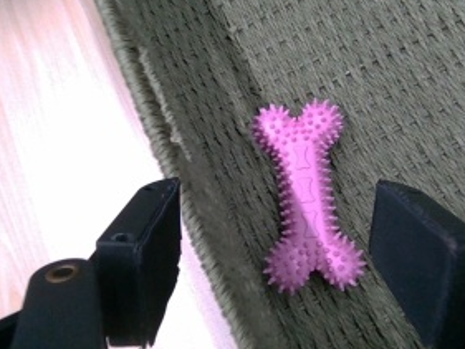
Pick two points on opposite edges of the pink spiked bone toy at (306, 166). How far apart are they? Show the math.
Physical span ≈ 10.0 cm
Opposite edges: (303, 108), (314, 270)
Span in pixels = √((314 - 303)² + (270 - 108)²) = 162 px
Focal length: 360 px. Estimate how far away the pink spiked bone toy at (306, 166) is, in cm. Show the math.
Depth = focal length × physical span / span in pixels = 360 × 10.0 / 162 = 22.2 cm
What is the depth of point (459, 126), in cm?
23.7
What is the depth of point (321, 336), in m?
0.225
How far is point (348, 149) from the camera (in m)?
0.246
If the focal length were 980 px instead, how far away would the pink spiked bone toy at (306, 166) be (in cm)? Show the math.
Depth = focal length × physical span / span in pixels = 980 × 10.0 / 162 = 60.5 cm
